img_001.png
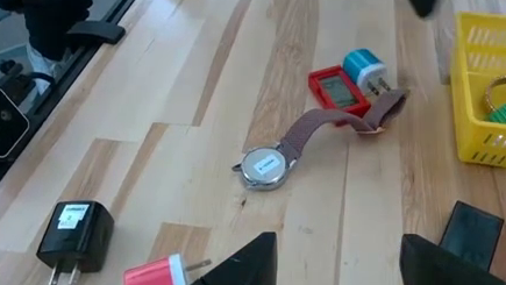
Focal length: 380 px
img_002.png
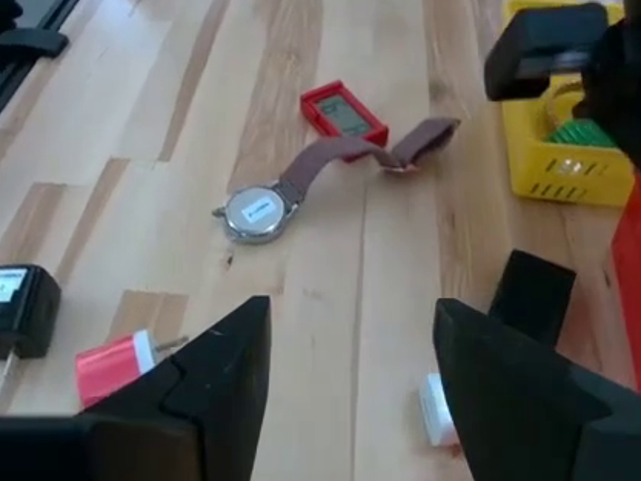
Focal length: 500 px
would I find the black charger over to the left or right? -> left
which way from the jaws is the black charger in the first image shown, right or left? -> left
